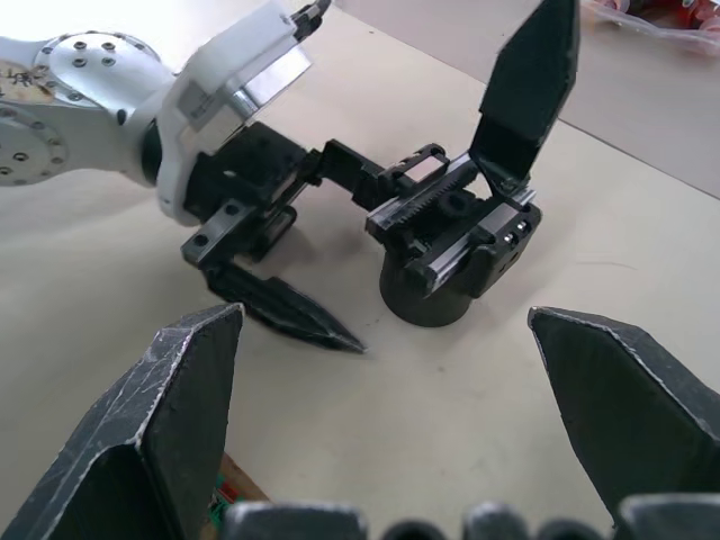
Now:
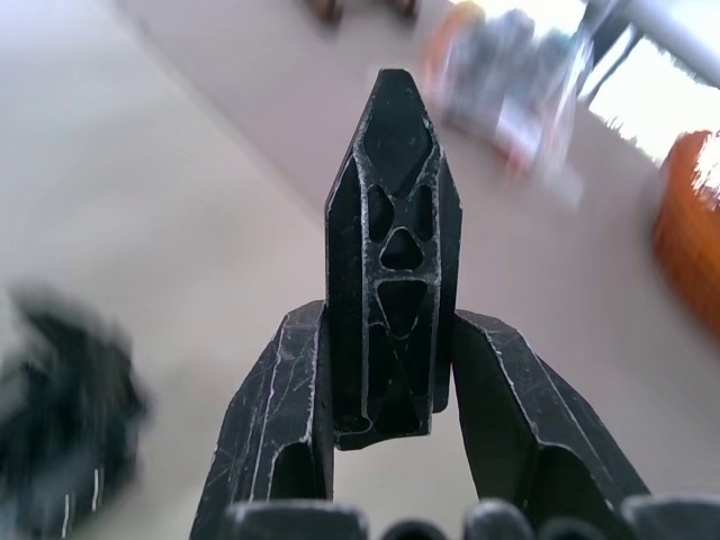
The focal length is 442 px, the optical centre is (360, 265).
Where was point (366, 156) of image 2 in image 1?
moved
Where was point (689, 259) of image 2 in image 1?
out of view
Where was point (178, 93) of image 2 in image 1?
[393, 46]
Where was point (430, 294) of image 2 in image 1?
moved
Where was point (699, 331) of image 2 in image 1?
out of view
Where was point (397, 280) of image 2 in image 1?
moved
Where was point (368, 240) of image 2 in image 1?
moved
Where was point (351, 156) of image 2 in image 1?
moved
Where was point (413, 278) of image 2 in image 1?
moved
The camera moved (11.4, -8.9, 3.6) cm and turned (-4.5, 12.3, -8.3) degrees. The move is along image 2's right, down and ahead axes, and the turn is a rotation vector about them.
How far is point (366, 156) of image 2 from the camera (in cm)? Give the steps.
In image 1: it moved, so can't triangulate
Estimated depth ≈ 8.4 cm
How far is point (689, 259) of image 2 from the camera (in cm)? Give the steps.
In image 1: out of view, so can't triangulate
Estimated depth ≈ 32.6 cm
